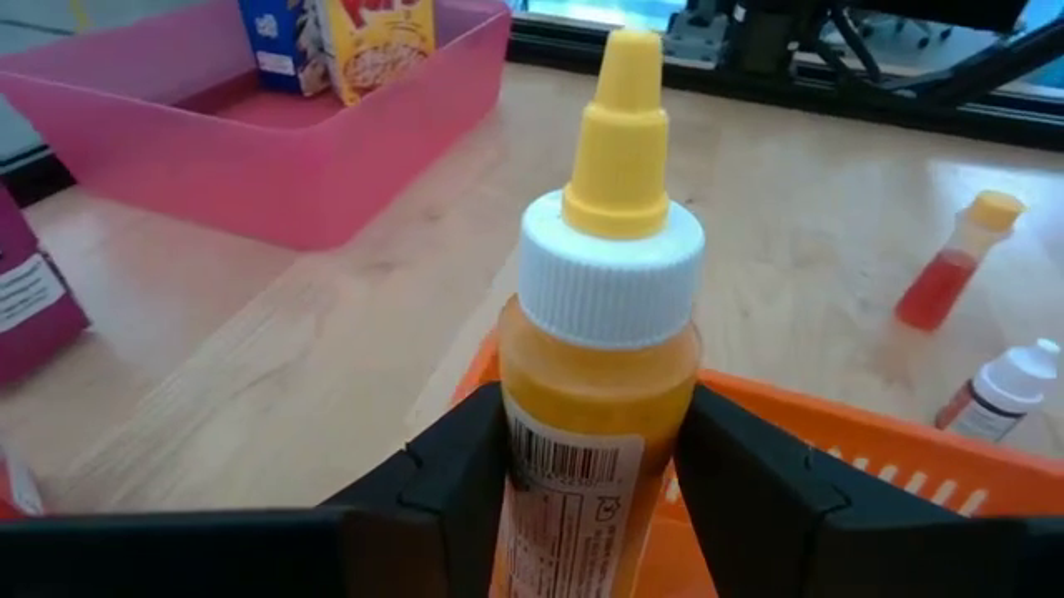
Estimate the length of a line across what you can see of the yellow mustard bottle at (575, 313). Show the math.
Actual size ~ 2.8 cm
Endpoints: (503, 311), (690, 317)
Size in pixels = sqrt((690 - 503)**2 + (317 - 311)**2) = 187 px
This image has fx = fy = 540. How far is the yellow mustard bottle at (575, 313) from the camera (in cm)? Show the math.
Depth = focal length * actual size / size in pixels = 540 * 2.8 / 187 = 8.1 cm
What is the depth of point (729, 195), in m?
0.332
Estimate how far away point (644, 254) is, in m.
0.070
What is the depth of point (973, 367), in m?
0.230
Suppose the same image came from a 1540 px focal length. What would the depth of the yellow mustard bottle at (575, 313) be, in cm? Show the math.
Depth = focal length * actual size / size in pixels = 1540 * 2.8 / 187 = 23.1 cm
